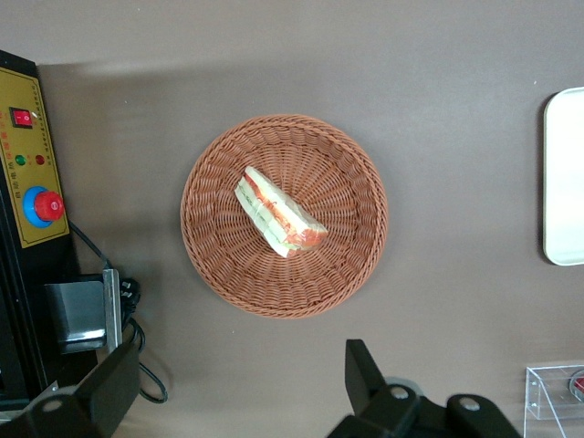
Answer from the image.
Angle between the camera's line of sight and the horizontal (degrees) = 80°
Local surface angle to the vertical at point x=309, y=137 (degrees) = 26°
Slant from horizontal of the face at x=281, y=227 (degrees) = 41°
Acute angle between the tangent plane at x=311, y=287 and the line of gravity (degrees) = 40°
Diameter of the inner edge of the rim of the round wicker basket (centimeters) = 27.4 centimeters
